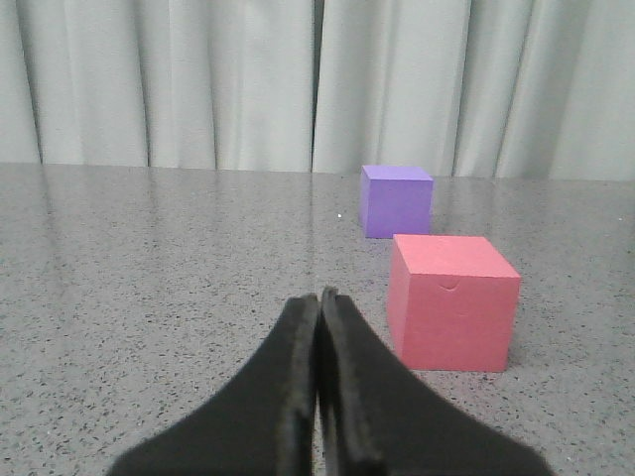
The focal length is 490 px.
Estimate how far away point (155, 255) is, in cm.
41.9
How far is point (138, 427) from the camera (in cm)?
22.8
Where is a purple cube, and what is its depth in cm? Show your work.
Position in the image: (395, 193)
Edge pixels: (360, 201), (431, 201)
Size in the image = 431 − 360 = 71 px
True size ≈ 6.8 cm
Distance = focal length × true size / size in the image = 490 × 6.8 / 71 = 46.9 cm
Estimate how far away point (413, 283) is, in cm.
26.1
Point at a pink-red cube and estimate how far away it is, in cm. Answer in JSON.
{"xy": [452, 288], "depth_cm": 26.1}
